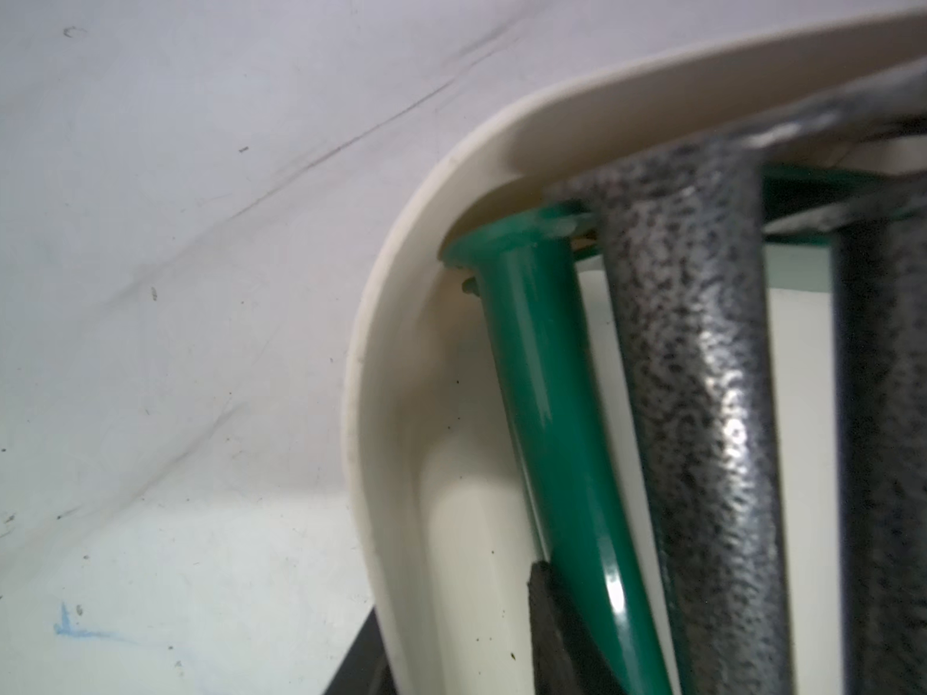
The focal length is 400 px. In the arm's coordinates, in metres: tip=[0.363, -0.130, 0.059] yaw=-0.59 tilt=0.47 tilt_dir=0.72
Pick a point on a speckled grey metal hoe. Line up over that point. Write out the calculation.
Speckled grey metal hoe: pixel (673, 200)
Spot straight below the gripper: (440, 508)
Error right in the picture ≈ 0.027 m
Error up in the picture ≈ 0.072 m
Picture right, in the arm's axes = (cos(yaw), sin(yaw)) = (cos(-0.59), sin(-0.59)) = (0.831, -0.556)
Picture up, in the arm's axes = (-sin(yaw), cos(yaw)) = (0.556, 0.831)
Move = error right × picture right + error up × picture up = 0.027 × (0.831, -0.556) + 0.072 × (0.556, 0.831) = (0.062, 0.045) m
Target = tip + move = (0.363, -0.130) + (0.062, 0.045) = (0.425, -0.085) m
Distance to move = √(0.062² + 0.045²) = 0.077 m
Lined up before the move (within 0.02 m)? 0.077 ≥ 0.02, so no
